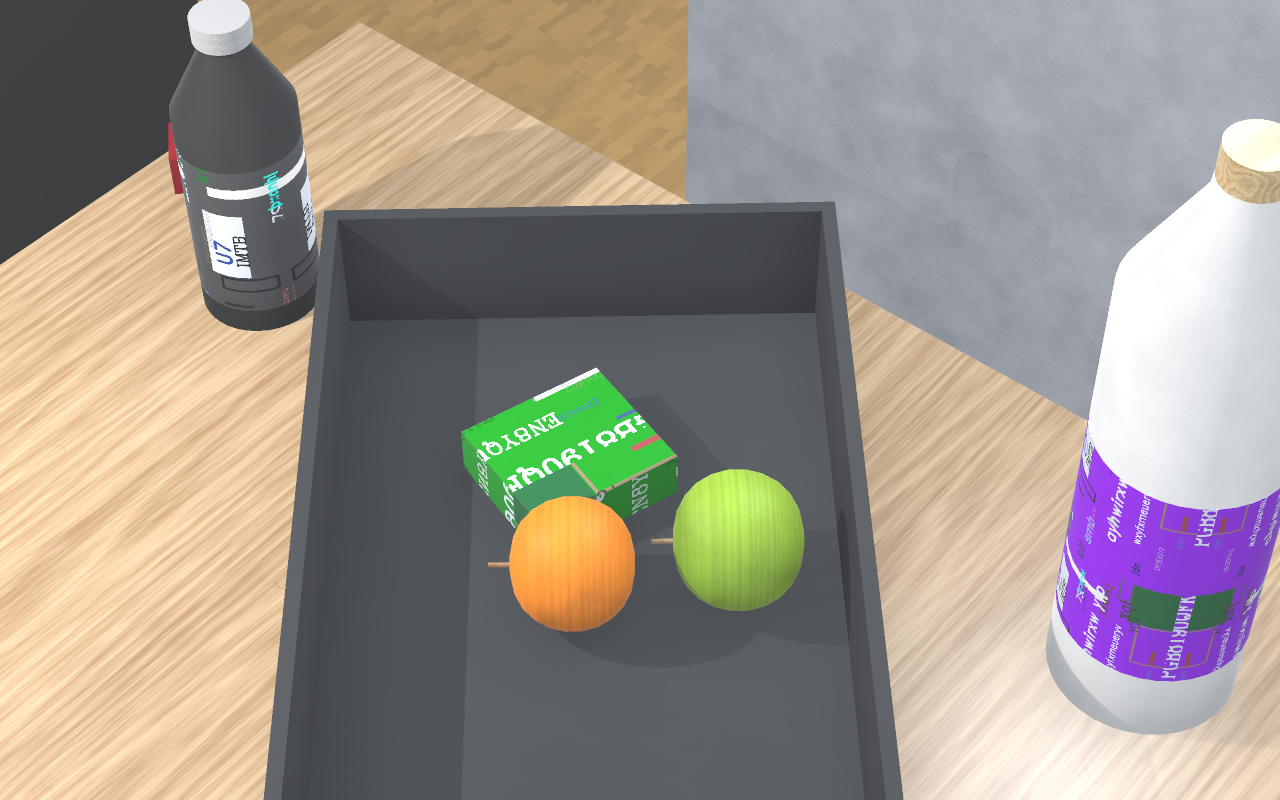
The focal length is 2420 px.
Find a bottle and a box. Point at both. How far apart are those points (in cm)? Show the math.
Bottle: at (244, 175), depth ≈ 119.8 cm
Box: at (570, 451), depth ≈ 117.4 cm
Gap in the image plane ≈ 21.2 cm
Depth gap = 119.8 − 117.4 = 2.4 cm
Total distance = √(gap in the image plane² + depth gap²) = √(21.2² + 2.4²) = 21.3 cm
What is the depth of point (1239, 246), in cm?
91.0
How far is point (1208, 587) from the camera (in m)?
1.019
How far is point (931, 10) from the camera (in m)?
1.613
